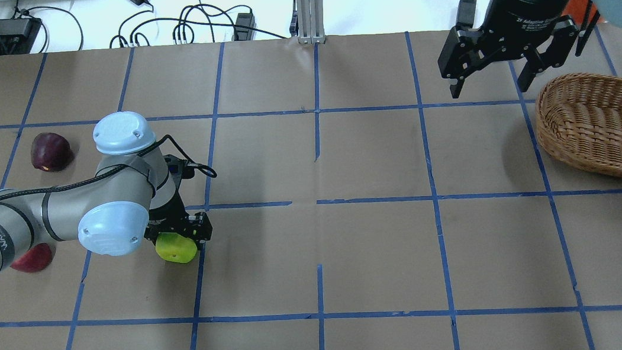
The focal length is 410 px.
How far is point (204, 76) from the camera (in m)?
1.043
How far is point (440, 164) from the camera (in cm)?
90.5
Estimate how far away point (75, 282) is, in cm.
84.0
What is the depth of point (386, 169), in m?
0.905
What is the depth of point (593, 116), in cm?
91.0
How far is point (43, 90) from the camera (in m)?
1.058
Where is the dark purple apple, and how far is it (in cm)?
(50, 151), 91.2 cm
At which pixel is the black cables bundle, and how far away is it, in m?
(182, 25), 1.186 m
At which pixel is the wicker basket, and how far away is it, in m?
(618, 127), 0.899 m
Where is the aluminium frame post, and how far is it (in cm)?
(310, 8), 96.7 cm
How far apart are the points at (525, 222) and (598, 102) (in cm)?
34.8
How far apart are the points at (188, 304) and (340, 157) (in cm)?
44.6
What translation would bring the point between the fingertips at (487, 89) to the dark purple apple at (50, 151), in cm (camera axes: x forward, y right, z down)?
34.5, -81.6, 3.9
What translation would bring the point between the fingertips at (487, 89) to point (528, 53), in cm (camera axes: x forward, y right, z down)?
-8.1, 1.4, -1.9
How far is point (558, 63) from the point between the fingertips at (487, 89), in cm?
8.6
